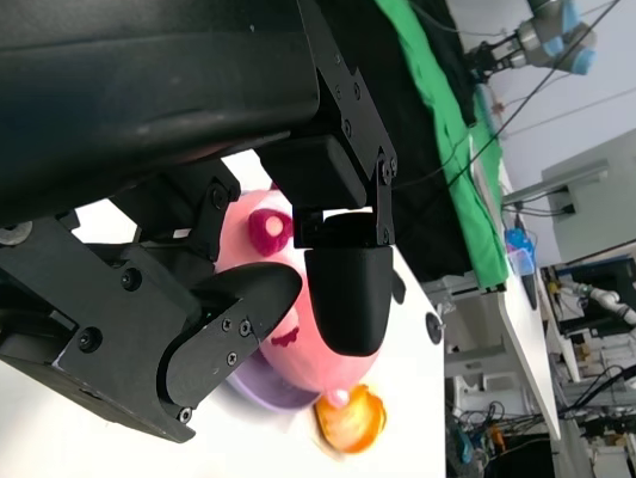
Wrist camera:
| estimated 3D distance, pixel (407, 453) to pixel (302, 355) (cm) | 34.9 |
| lens-to-pixel (584, 304) distance (cm) | 239.3 |
| front-most of pixel (210, 399), pixel (309, 420) | pixel (210, 399) |
| viewer distance to pixel (407, 453) (cm) | 60.6 |
| depth of pixel (537, 228) (cm) | 198.9 |
